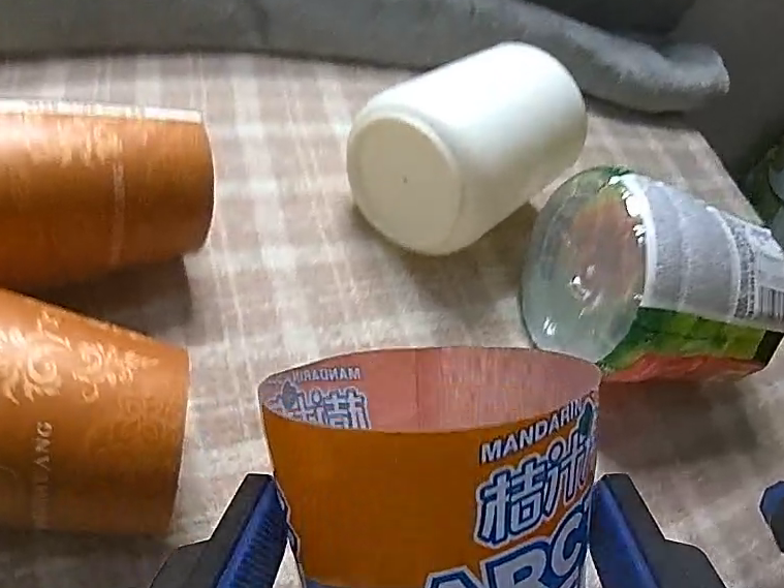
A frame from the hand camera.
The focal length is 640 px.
(1) Suppose a robot labels objects in order along a horizontal pass, and the labelled cup near 658,287 gets a later label than the orange-and-blue Arctic Ocean cup near 451,587. Did it start at the left or right?
a) right
b) left
Solution: b
(2) Reading the scene right to left like a line of text, which comes first, the white cup near 462,148 or the labelled cup near 658,287?
a) the labelled cup
b) the white cup
Solution: a
(3) Using top-left origin pixel coordinates, which of the labelled cup near 658,287 or the white cup near 462,148 has the minimum vertical coordinate?
a) the labelled cup
b) the white cup
Solution: b
(4) If they were matching objects, which would take up fewer pixels in this wrist-camera shot, the orange-and-blue Arctic Ocean cup near 451,587 or the white cup near 462,148?
a) the white cup
b) the orange-and-blue Arctic Ocean cup
Solution: a
(5) Would `dist(the labelled cup near 658,287) < dist(the orange-and-blue Arctic Ocean cup near 451,587)` evaluate to true, with dist measured from the camera?
a) yes
b) no
Solution: b
(6) If the picture were flipped upside down, would the white cup near 462,148 be below the labelled cup near 658,287?
a) yes
b) no
Solution: a
